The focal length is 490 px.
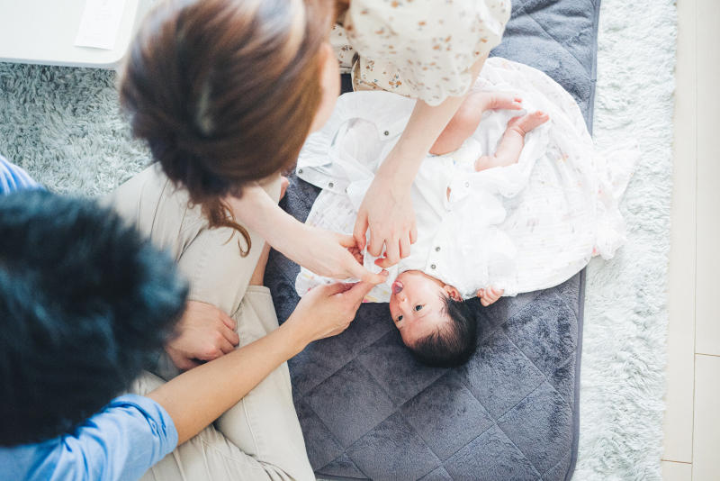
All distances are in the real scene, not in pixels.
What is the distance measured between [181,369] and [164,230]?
308 millimetres

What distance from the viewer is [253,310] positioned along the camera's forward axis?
1120 mm

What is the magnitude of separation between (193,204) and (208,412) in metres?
0.44

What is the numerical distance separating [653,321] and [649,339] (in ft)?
0.15

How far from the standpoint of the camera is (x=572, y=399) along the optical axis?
1.13 metres

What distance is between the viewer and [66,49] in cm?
113

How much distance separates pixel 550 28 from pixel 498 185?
520mm

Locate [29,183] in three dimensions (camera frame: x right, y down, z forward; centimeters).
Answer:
(-56, -10, 83)

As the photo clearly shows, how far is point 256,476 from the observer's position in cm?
90

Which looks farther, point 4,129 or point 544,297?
point 4,129

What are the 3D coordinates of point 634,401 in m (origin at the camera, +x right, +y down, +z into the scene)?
(0.67, 0.40, 1.20)

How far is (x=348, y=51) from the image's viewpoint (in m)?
1.17

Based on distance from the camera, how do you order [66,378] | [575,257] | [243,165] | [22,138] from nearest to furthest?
[66,378]
[243,165]
[575,257]
[22,138]

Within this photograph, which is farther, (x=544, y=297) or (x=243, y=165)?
(x=544, y=297)

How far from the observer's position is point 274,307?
1.23 m

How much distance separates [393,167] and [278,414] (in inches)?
21.6

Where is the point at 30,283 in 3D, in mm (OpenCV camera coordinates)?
(-287, 37, 425)

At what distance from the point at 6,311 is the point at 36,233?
7cm

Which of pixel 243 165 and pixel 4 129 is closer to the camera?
pixel 243 165

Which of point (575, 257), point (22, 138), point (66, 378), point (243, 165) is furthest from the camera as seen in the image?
point (22, 138)

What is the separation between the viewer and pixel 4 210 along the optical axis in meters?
0.44

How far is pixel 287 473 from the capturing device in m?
0.94

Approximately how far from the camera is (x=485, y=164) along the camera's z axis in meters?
1.18
